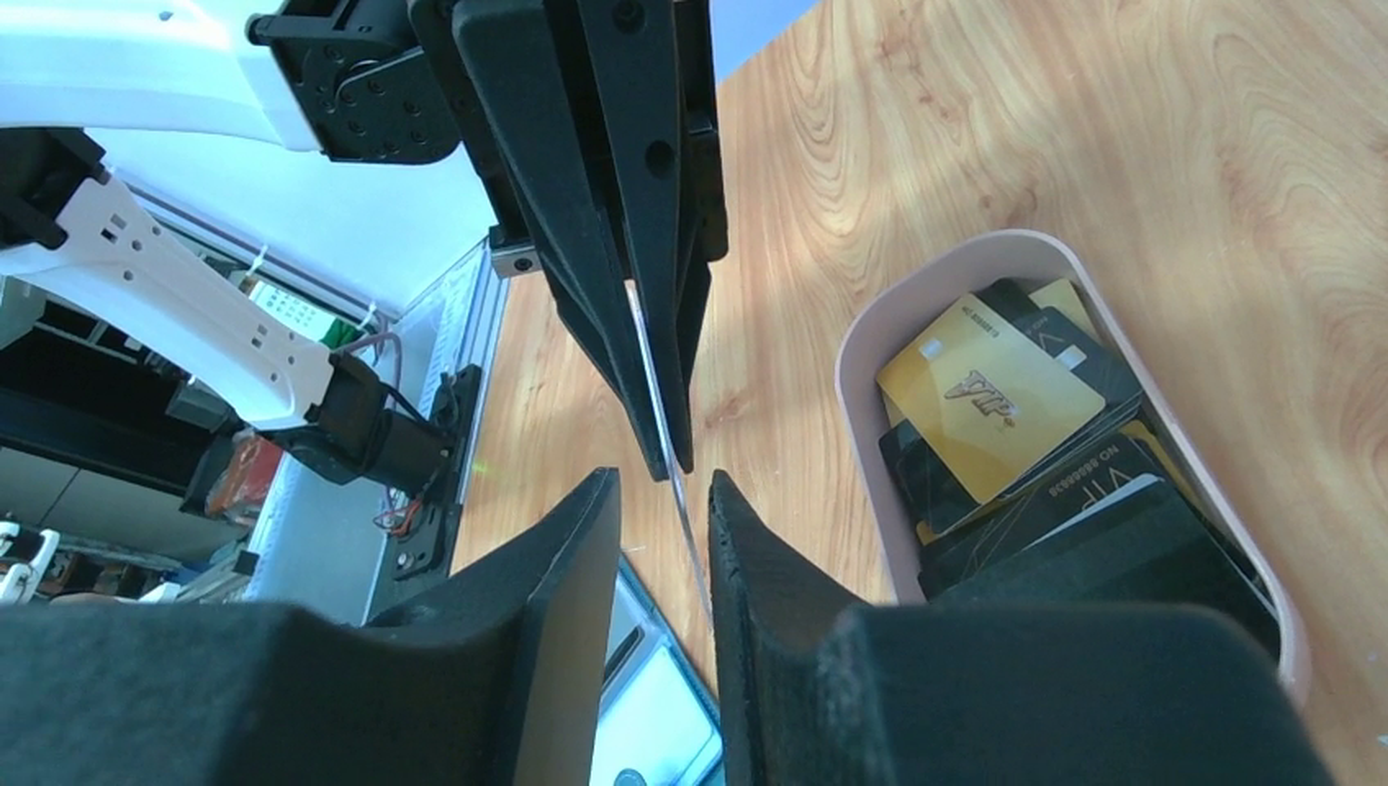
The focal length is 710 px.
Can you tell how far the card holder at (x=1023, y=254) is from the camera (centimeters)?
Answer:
About 27.6 centimeters from the camera.
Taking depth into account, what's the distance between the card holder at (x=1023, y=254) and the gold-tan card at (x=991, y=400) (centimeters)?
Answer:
It's about 6.1 centimeters.
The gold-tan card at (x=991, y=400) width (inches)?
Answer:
It's about 2.1 inches across.
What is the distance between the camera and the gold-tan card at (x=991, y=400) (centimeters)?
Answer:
It's about 26.4 centimeters away.
